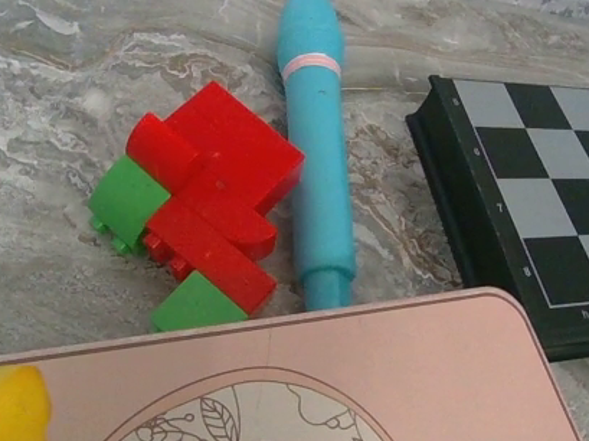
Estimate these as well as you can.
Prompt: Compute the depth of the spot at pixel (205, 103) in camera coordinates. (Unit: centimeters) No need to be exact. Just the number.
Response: 28

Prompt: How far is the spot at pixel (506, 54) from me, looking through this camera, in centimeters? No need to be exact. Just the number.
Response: 47

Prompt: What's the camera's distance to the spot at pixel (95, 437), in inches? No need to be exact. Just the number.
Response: 7

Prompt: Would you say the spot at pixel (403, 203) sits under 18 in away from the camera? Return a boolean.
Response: true

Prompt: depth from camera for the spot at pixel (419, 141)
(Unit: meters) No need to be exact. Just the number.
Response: 0.37

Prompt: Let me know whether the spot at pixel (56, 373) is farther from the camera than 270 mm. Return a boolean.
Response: false

